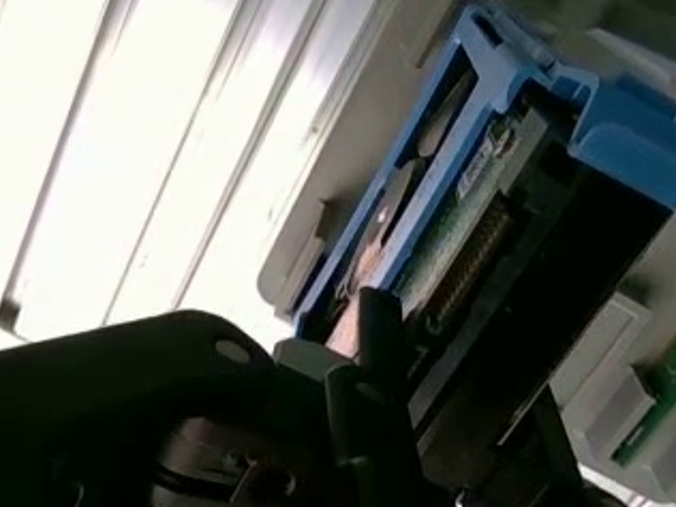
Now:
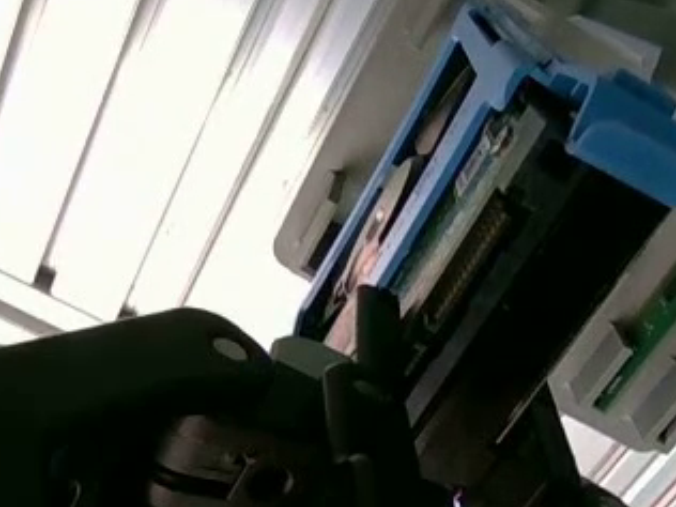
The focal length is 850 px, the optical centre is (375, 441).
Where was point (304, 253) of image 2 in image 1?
[291, 291]
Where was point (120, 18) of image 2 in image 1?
[88, 22]
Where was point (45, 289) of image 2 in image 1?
[9, 328]
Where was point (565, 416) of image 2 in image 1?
[579, 464]
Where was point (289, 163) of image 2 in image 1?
[275, 191]
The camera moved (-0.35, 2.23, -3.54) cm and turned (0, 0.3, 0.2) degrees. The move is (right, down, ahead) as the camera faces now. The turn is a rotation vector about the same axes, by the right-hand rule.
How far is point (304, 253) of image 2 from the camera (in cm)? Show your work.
Match in image 1: (291, 291)
Lens distortion: small
With the camera's turn undone = (291, 291) rotated by (0, -0.3, -0.2) degrees = (286, 291)
Disparity in y = 291 - 253 = 38 px
Pixels from centre = 291 - 441 = -150 px
Depth = (focal length * move down - pixels from centre * move ahead) / disparity = (850 * 2.23 - (-150) * (-3.54)) / 38 = (1895.5 - 531) / 38 = 1364.5 / 38 = 35.9 cm
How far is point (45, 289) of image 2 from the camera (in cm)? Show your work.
Match in image 1: (9, 328)
Lens distortion: small
With the camera's turn undone = (9, 328) rotated by (0, -0.3, -0.2) degrees = (3, 329)
Disparity in x = 3 - 45 = -42 px
Pixels from centre = 3 - 375 = -372 px
Depth = (focal length * move right - pixels from centre * move ahead) / disparity = (850 * (-0.35) - (-372) * (-3.54)) / (-42) = (-297.5 - 1316.88) / (-42) = -1614.38 / (-42) = 38.4 cm
